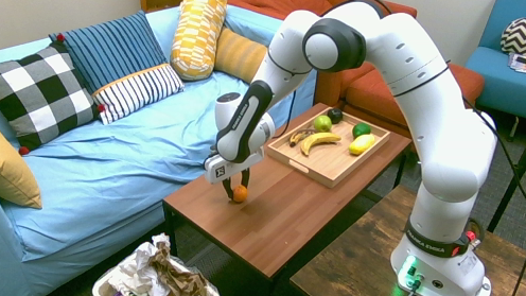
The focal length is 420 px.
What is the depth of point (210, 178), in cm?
122.7
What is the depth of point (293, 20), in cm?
89.6
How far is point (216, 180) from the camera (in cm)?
124.4
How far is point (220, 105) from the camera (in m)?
1.144
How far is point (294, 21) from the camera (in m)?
0.893
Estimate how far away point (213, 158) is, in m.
1.221
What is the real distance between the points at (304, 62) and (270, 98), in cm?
11.1
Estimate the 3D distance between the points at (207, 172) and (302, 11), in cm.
54.0
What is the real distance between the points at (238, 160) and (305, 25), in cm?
37.9
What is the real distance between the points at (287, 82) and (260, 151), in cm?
37.5
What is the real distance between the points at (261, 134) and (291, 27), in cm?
30.6
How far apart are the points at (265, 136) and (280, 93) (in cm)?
17.5
